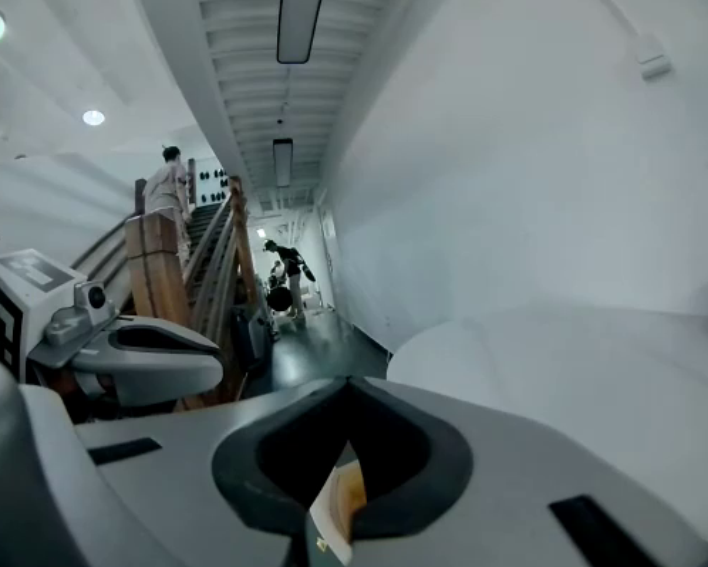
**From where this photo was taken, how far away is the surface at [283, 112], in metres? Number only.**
1.73

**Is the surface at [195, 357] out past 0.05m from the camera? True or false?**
true

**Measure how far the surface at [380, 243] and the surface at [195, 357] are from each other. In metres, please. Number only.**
1.65

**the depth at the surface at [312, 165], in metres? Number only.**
3.08

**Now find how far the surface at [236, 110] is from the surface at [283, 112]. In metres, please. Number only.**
0.47

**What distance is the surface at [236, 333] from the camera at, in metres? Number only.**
1.87

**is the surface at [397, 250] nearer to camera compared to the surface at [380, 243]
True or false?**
true

